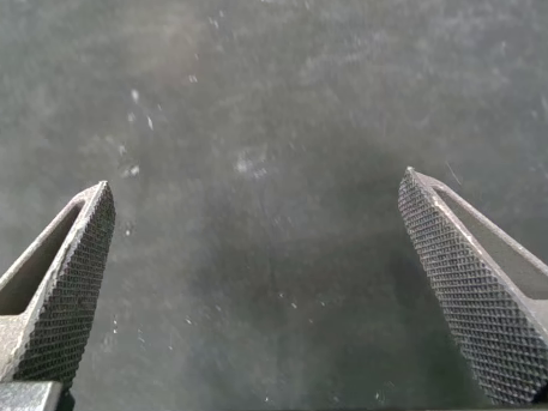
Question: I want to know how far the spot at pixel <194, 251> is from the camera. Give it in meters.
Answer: 0.213 m

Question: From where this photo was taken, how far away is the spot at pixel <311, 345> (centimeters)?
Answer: 19.3 cm

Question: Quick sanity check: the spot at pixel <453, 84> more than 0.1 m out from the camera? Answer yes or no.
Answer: yes

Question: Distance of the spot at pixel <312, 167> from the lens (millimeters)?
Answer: 234 mm

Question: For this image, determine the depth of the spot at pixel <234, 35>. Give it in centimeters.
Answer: 28.2 cm

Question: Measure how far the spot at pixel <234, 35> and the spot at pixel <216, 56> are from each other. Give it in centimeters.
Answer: 2.4 cm

